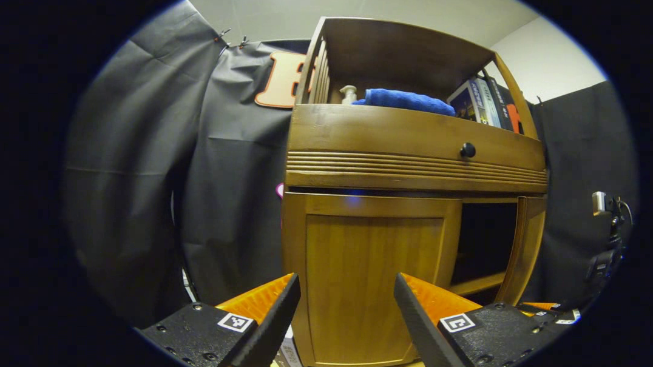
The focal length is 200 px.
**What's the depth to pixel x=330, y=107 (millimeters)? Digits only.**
274

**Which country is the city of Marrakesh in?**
Morocco

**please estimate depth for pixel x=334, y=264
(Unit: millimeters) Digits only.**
259

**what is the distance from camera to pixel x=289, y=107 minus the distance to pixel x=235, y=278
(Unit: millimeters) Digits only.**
128

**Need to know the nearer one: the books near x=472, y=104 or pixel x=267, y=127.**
books near x=472, y=104

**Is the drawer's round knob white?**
No, the knob is black.

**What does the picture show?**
A wide-angle view past two orange and black gripper fingers shows a wooden cabinet with books and a blue cloth on its upper shelf, in front of dark drapes.

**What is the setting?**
It is an indoor space with black fabric hung along the walls.

